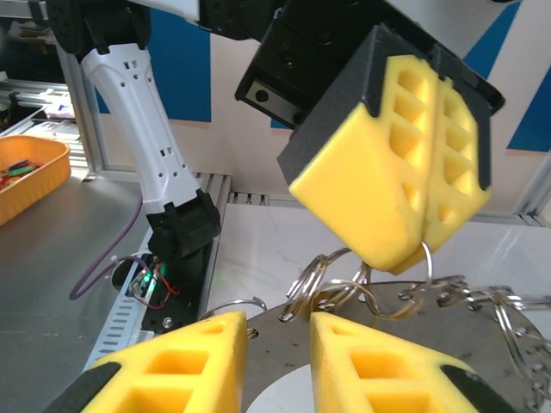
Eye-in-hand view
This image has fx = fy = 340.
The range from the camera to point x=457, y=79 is 4in.
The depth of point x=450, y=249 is 25in.
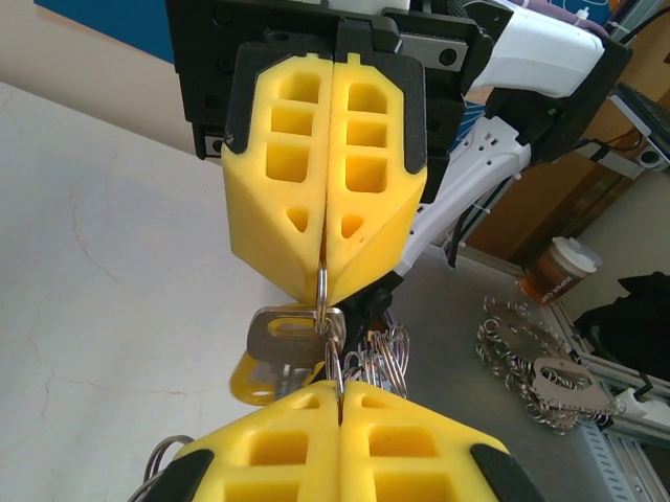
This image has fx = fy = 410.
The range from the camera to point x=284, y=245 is 4in.
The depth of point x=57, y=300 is 17in.
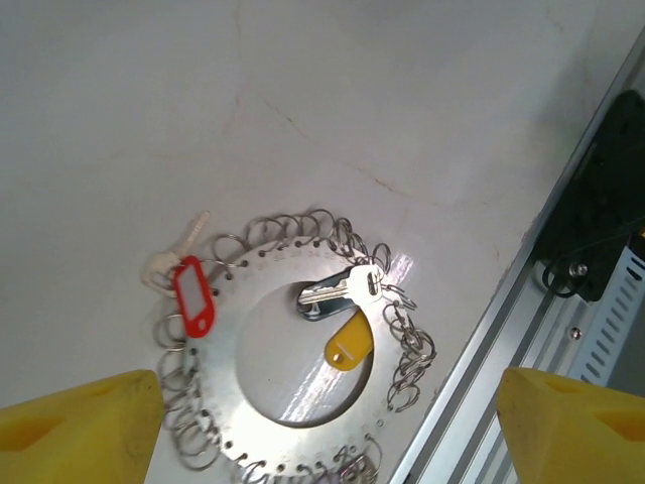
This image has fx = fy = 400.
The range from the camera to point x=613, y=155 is 13in.
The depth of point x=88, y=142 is 9in.
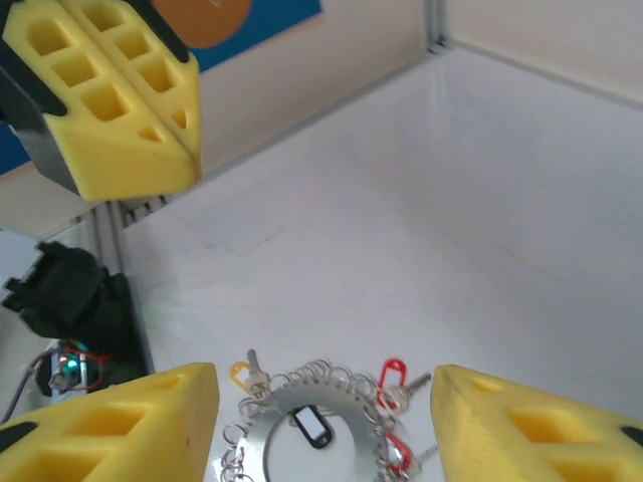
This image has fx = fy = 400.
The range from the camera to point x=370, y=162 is 24in.
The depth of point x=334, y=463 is 14in.
